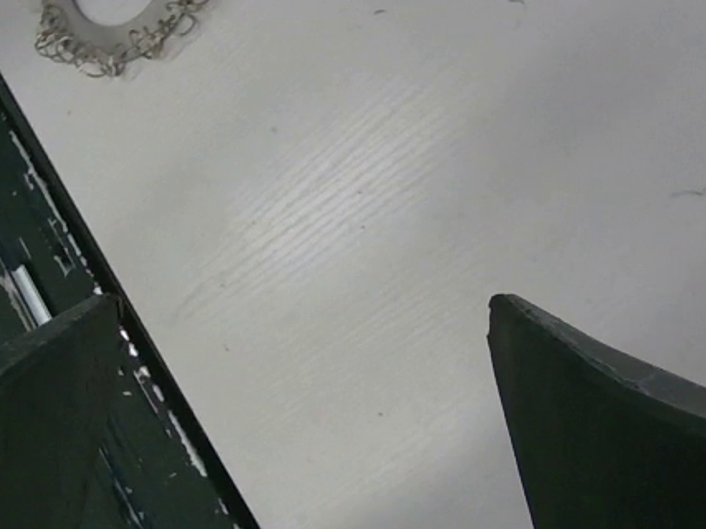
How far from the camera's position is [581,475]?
0.104 m

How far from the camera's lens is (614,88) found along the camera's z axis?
1.117 ft

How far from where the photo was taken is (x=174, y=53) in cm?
42.4

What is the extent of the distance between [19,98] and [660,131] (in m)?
0.434

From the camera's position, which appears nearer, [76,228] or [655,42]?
[655,42]

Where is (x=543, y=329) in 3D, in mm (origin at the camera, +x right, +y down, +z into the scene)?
(34, 12, 121)

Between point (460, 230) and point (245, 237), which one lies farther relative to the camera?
point (245, 237)

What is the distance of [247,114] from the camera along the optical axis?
407mm

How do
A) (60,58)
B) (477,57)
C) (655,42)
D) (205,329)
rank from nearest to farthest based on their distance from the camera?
(655,42), (477,57), (205,329), (60,58)

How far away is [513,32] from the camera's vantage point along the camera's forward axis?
357mm

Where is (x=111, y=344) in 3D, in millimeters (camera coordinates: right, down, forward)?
(-54, 18, 142)

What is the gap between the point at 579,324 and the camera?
34.5 cm

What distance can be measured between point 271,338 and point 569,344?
30.2 cm

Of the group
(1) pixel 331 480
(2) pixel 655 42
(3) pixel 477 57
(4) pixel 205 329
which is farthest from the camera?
(4) pixel 205 329

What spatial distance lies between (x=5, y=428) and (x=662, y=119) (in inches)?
13.14

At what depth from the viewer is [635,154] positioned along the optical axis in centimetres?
33.7

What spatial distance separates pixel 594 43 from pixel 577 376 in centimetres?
29.0

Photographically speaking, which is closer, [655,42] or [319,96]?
[655,42]

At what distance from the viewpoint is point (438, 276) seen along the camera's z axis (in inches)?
14.48

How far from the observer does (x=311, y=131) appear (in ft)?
1.289

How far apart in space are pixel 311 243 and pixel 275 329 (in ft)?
0.190

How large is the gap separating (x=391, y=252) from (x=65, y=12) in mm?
304

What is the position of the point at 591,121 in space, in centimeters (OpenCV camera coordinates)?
(12.5, -7.6, 34.4)
